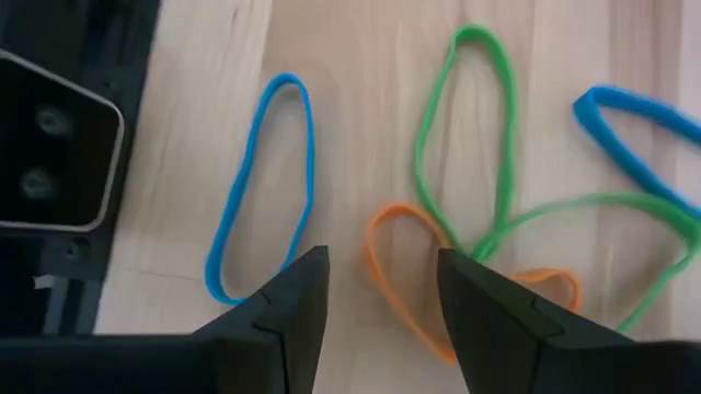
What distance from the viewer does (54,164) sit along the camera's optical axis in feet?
0.325

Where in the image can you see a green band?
(466, 130)

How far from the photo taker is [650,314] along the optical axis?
106 millimetres

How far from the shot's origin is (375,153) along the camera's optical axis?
0.119 meters

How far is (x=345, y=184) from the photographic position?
0.119 meters

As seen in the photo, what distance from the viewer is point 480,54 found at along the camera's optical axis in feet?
0.392

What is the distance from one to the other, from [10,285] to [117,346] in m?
0.133

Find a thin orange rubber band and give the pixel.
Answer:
(408, 287)

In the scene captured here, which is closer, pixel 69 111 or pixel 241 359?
pixel 241 359

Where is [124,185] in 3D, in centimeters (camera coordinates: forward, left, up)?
(12.6, 8.2, 0.5)

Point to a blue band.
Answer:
(263, 187)

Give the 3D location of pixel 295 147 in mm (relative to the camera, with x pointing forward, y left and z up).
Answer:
(122, 20, 18)

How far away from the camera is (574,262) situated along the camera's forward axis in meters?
0.109

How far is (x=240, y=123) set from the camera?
125 millimetres

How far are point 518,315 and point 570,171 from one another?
0.068 m

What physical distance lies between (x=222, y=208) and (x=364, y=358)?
6.8 cm

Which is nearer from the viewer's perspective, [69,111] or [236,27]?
[69,111]

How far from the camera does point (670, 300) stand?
0.346ft

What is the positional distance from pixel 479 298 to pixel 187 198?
99 mm

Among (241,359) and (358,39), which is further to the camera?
(358,39)
